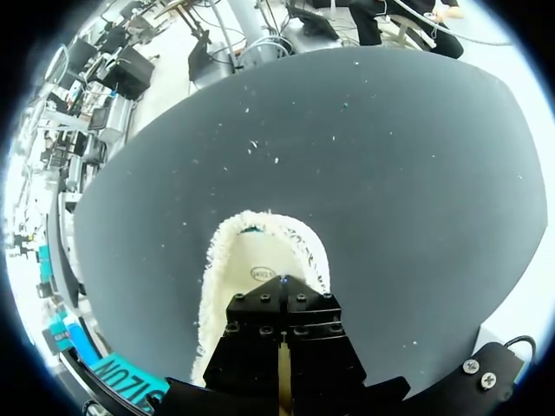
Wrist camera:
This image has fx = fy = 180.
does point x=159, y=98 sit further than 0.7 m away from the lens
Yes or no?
yes
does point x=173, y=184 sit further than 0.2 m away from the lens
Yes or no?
no
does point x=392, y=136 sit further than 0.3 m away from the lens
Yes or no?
no
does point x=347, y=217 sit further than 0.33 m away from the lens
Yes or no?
no
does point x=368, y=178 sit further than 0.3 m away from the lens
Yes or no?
no
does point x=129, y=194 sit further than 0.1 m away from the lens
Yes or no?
yes
